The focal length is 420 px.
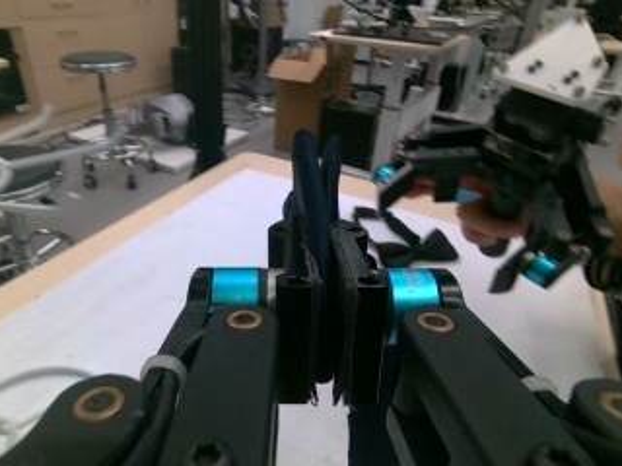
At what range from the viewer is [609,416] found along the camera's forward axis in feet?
0.179

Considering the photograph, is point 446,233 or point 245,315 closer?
point 245,315

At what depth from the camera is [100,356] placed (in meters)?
0.349

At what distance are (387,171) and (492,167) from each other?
7.0 cm

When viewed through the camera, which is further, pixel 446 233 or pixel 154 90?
pixel 154 90

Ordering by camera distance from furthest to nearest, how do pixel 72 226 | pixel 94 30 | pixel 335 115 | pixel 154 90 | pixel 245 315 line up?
pixel 154 90
pixel 94 30
pixel 335 115
pixel 72 226
pixel 245 315

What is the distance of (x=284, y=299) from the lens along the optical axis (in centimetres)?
8.0

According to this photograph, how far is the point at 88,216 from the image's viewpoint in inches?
69.16

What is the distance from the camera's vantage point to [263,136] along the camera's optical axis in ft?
9.031

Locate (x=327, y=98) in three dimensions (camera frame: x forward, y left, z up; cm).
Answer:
(241.3, -8.9, 76.7)

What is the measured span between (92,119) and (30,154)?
6.050ft

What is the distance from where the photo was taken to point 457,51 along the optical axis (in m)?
3.224

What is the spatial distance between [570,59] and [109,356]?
0.396 m

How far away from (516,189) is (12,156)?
1258 millimetres

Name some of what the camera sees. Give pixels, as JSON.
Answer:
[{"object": "bow tie", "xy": [313, 169]}]

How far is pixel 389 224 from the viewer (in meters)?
0.576

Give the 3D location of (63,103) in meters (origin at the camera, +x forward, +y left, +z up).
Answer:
(2.566, 1.593, 0.833)

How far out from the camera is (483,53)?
341.5cm
